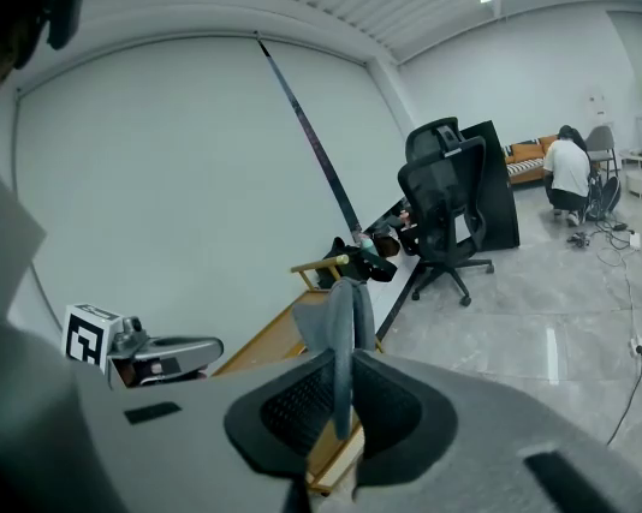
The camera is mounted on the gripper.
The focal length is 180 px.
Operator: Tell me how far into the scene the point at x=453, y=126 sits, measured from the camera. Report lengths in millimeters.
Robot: about 610 millimeters
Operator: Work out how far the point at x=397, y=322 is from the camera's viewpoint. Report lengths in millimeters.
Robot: about 1237 millimeters
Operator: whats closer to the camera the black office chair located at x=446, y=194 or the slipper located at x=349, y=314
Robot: the slipper
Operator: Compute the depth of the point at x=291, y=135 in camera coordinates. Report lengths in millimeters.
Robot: about 1177 millimeters
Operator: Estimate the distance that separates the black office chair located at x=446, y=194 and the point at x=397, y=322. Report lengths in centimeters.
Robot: about 95.4 centimeters
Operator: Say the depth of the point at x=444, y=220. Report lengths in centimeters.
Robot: about 89.9 centimeters
